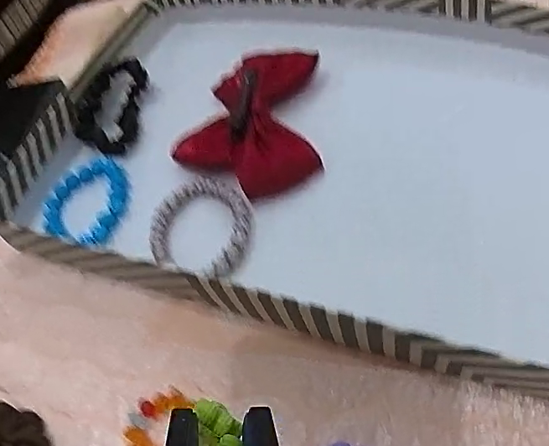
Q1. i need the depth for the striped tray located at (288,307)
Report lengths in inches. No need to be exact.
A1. 8 in or so.

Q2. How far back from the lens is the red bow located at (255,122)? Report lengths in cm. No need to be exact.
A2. Around 28 cm.

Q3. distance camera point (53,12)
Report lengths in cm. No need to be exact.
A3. It's 59 cm away.

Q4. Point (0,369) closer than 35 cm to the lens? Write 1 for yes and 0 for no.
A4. 1

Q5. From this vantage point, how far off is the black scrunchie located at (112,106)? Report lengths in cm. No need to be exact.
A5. Roughly 33 cm.

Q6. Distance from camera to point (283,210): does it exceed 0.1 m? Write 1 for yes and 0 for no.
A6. 1

